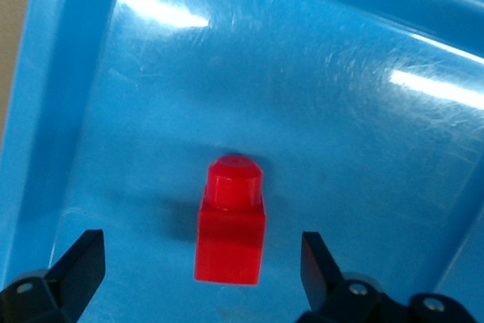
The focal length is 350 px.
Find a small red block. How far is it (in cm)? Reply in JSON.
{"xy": [230, 226], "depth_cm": 15.9}
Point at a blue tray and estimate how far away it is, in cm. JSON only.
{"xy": [293, 65], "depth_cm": 16.8}
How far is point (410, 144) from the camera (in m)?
0.177
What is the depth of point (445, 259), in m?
0.192
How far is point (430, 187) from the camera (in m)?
0.182
